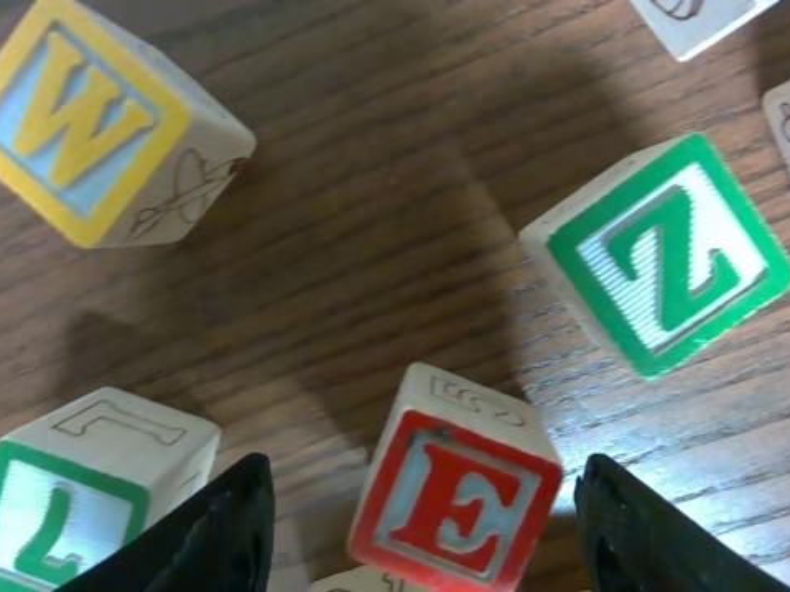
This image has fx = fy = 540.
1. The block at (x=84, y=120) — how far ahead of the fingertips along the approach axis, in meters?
0.017 meters
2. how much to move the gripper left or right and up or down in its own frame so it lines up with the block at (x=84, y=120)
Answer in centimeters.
left by 5.2 centimeters and up by 6.0 centimeters
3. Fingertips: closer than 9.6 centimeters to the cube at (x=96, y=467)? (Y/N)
Y
